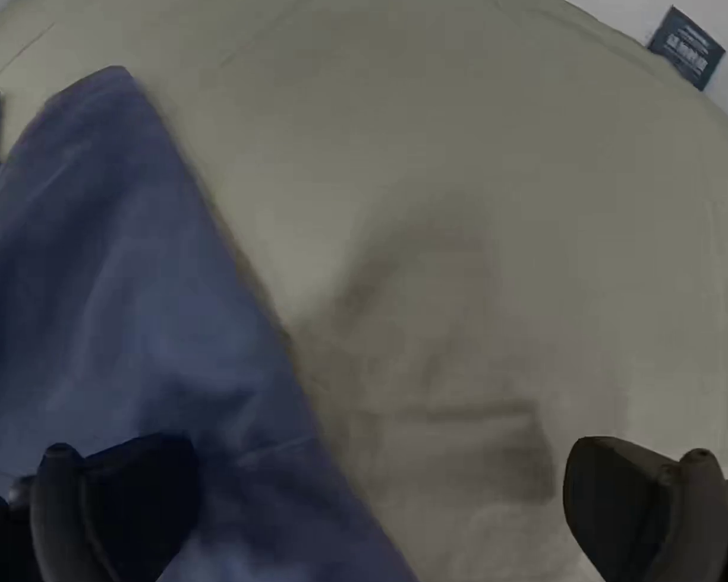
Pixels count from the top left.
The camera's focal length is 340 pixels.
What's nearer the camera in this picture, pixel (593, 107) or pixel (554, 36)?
pixel (593, 107)
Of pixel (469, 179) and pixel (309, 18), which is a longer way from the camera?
pixel (309, 18)
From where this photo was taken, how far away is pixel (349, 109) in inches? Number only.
5.2
